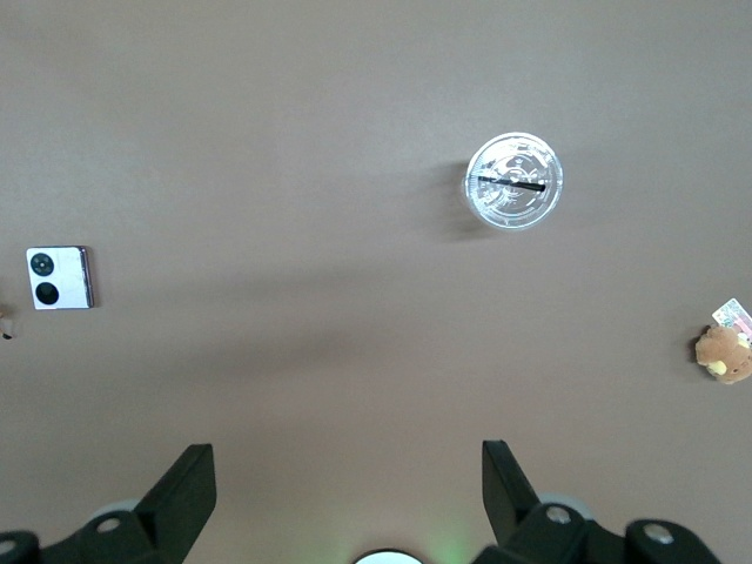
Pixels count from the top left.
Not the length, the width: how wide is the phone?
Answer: 3.1 inches
